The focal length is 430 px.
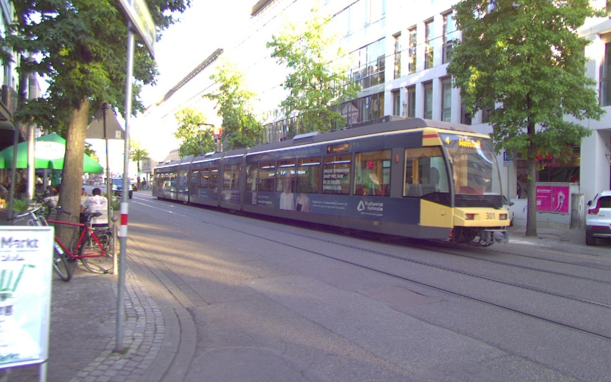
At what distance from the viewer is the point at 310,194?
15048mm

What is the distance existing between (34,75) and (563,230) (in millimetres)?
17094

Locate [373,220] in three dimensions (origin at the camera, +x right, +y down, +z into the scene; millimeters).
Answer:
(1887, 805, 12027)

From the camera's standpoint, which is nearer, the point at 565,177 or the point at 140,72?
the point at 140,72

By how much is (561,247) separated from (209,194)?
18.1 meters

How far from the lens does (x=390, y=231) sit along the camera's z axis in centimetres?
1147

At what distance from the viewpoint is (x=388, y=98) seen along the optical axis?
2768 centimetres

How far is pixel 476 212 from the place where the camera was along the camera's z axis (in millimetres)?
10079

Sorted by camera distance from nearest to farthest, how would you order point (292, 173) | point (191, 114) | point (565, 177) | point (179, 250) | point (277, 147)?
point (179, 250) → point (292, 173) → point (277, 147) → point (565, 177) → point (191, 114)

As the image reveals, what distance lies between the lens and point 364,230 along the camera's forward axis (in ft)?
43.1

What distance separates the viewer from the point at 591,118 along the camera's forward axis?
17.3 metres

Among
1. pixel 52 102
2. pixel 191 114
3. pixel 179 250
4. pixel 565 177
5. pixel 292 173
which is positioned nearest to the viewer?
pixel 52 102

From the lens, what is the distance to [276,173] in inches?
686

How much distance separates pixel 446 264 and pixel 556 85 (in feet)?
29.2

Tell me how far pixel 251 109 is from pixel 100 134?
3381cm

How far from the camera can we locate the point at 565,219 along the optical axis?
57.6 feet

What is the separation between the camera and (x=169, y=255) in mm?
8962

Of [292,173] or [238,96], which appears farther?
[238,96]

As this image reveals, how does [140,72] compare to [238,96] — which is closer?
[140,72]

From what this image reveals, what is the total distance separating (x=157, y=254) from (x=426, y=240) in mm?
7295

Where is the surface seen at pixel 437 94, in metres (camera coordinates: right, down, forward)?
(7.39, -5.21, 24.32)

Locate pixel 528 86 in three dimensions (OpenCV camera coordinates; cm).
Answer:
(749, -340, 1470)

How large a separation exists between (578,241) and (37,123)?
14727 millimetres
